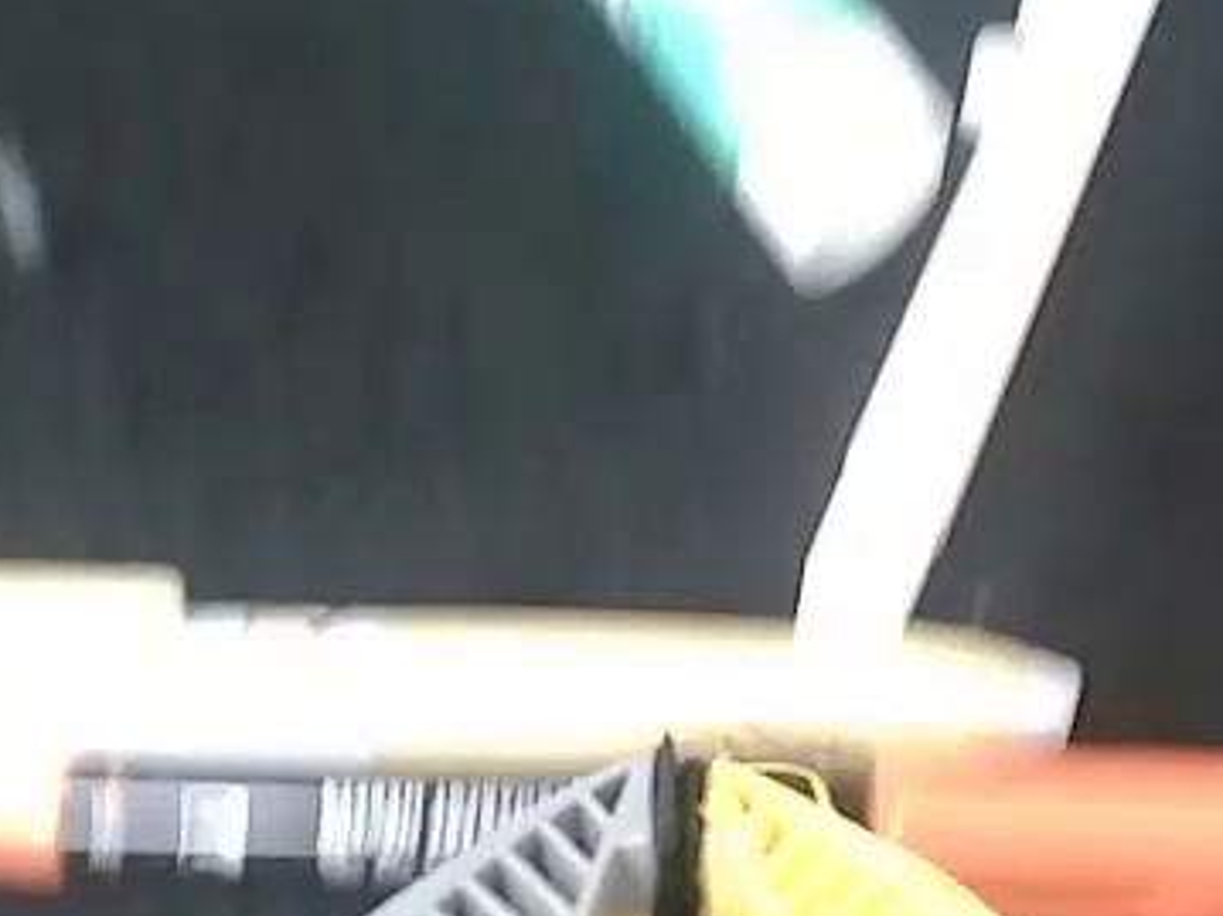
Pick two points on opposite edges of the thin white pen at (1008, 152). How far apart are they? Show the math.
Actual size ≈ 1.5 cm
Edge pixels: (963, 135), (1087, 184)
Size in pixels = sqrt((1087 - 963)^2 + (184 - 135)^2) = 133 px
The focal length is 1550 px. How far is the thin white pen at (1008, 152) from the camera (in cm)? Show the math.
Depth = focal length * actual size / size in pixels = 1550 * 1.5 / 133 = 17.5 cm
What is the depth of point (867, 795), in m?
0.15
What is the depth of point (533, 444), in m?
0.17
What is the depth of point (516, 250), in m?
0.17
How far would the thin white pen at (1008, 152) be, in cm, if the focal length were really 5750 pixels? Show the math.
Depth = focal length * actual size / size in pixels = 5750 * 1.5 / 133 = 64.8 cm
